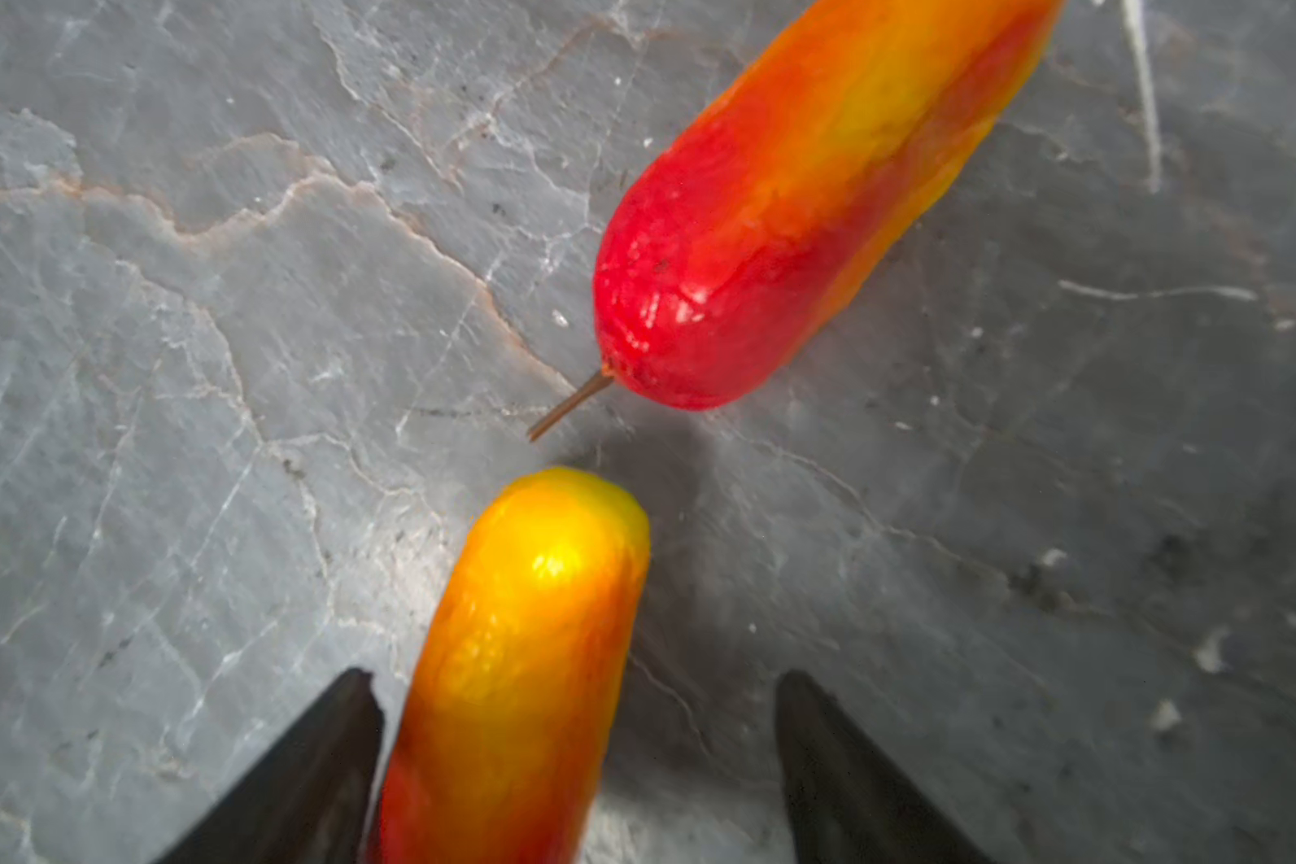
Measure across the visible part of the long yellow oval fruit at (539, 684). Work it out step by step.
Physical size ≈ 3.0 cm
Edges: (421, 656), (616, 702)
Apparent size = √((616 - 421)² + (702 - 656)²) = 200 px
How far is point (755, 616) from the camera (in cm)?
10.6
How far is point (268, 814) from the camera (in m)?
0.06
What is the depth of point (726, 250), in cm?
7.8
